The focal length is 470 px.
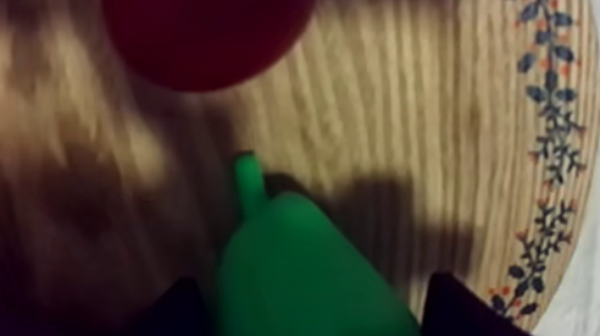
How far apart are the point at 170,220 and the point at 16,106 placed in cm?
6.5

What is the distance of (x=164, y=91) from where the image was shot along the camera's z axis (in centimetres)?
13.8

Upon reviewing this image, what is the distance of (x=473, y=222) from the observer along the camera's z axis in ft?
0.540

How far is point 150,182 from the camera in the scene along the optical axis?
14.6 cm

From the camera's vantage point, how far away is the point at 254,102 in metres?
0.146

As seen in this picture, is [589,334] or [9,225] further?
[589,334]

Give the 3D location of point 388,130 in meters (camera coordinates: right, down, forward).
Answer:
(0.029, -0.013, 0.154)

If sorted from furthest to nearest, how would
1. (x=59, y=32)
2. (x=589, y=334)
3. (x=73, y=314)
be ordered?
(x=589, y=334)
(x=73, y=314)
(x=59, y=32)

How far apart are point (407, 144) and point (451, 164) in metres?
0.018

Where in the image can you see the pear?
(307,328)

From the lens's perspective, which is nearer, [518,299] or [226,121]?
[226,121]

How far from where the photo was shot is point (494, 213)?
164 mm

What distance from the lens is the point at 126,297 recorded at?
155mm

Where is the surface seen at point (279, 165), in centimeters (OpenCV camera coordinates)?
(-0.6, -0.1, 15.0)

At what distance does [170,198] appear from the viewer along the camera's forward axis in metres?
0.148

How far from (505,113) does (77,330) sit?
0.173m

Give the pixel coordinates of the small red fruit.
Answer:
(205, 10)

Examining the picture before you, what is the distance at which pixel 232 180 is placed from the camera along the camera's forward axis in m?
0.149

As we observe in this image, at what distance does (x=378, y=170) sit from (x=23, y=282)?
0.134 metres
